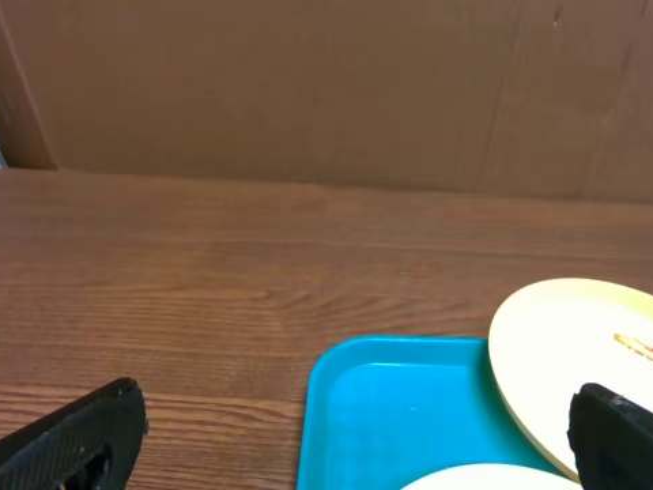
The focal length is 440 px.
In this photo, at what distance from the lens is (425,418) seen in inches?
11.25

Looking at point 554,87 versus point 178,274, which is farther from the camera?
point 554,87

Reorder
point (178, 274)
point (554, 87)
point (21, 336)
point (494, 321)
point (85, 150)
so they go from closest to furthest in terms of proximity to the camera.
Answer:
point (494, 321), point (21, 336), point (178, 274), point (554, 87), point (85, 150)

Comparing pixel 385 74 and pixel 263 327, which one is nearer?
pixel 263 327

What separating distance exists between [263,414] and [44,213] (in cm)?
40.6

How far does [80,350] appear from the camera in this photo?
0.346 m

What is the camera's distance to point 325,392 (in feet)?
0.983

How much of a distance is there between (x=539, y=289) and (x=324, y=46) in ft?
1.223

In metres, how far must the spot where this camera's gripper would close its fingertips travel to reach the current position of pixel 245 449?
0.206

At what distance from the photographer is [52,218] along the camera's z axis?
1.721 ft

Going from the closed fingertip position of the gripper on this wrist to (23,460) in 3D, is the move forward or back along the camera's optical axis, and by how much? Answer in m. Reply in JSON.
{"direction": "back", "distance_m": 0.030}

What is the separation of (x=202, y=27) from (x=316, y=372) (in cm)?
44.2

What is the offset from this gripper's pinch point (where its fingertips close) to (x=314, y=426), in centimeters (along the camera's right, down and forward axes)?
(-1.3, 7.7, 17.6)

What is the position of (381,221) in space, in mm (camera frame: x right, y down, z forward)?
(67, -28, 530)

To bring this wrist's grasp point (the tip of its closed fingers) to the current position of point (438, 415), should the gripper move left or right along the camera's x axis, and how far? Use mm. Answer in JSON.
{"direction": "right", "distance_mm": 69}

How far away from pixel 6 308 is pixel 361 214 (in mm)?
362

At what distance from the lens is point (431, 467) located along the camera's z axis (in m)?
0.256

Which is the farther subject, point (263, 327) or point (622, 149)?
point (622, 149)

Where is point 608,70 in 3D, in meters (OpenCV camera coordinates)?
(0.342, -0.212, 0.508)

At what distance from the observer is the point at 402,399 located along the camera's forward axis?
0.299 metres

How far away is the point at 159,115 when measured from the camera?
608 millimetres

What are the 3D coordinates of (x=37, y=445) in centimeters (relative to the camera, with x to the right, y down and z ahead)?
(-4.3, 3.0, 6.8)

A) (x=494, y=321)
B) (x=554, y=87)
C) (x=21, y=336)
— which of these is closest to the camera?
(x=494, y=321)

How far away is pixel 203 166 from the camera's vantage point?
641mm

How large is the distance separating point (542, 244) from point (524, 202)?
0.111 m

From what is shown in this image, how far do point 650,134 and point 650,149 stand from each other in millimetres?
22

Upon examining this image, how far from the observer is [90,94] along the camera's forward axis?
60.5 cm
